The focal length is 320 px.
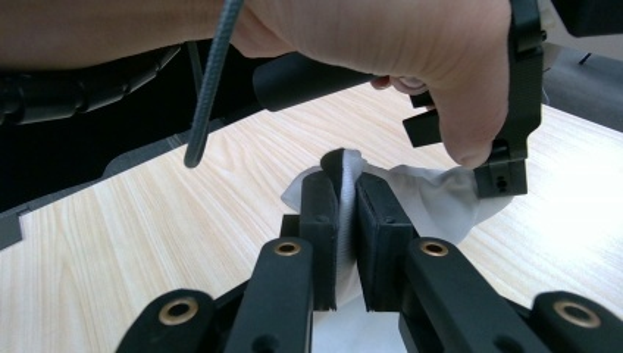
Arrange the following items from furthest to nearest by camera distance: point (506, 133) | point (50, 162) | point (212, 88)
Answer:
point (50, 162) > point (506, 133) > point (212, 88)

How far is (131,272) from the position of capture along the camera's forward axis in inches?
10.40

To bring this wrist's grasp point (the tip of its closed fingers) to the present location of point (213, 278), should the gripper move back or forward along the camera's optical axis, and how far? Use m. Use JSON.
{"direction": "forward", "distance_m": 0.143}

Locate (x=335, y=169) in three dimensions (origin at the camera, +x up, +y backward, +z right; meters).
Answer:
(0.002, -0.121, 0.009)

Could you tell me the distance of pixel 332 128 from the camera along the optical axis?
0.39 metres

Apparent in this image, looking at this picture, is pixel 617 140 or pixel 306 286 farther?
pixel 617 140

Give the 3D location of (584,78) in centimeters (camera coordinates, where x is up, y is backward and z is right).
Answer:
(53.6, -173.9, 149.8)

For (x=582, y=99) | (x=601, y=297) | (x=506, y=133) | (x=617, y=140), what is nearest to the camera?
(x=506, y=133)

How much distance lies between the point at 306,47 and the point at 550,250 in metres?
0.28

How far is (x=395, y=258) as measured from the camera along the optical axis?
9.1 centimetres

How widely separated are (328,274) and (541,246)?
245mm

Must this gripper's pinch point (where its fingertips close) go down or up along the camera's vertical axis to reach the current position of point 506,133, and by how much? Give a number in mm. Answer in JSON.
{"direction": "up", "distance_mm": 20}

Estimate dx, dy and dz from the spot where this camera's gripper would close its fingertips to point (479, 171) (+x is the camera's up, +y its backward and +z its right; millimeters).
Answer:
(9, -55, 80)

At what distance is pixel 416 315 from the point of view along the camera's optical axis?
8.2 cm

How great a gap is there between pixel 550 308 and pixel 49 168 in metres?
1.40

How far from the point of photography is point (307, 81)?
0.13m

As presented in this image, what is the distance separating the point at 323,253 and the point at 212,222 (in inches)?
9.00

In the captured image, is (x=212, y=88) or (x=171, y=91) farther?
(x=171, y=91)

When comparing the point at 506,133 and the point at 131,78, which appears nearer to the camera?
the point at 131,78

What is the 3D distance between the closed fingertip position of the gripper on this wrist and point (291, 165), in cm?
23.7

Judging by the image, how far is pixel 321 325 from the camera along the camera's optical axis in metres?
0.22

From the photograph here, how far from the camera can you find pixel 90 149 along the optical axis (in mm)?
1132

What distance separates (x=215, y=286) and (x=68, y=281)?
0.13 metres

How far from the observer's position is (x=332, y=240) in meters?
0.09

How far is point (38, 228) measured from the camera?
1.004 ft

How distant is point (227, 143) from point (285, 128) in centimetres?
7.4

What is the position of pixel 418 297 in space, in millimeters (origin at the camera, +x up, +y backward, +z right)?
(-29, -76, 26)
